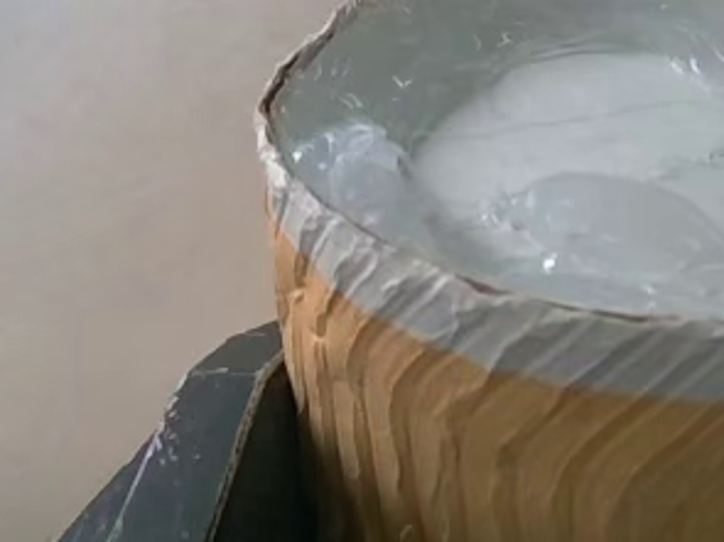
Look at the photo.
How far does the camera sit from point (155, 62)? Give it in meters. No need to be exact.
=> Roughly 0.26 m.
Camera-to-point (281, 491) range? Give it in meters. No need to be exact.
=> Roughly 0.08 m.
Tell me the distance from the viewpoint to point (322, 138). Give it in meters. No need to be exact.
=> Roughly 0.08 m.
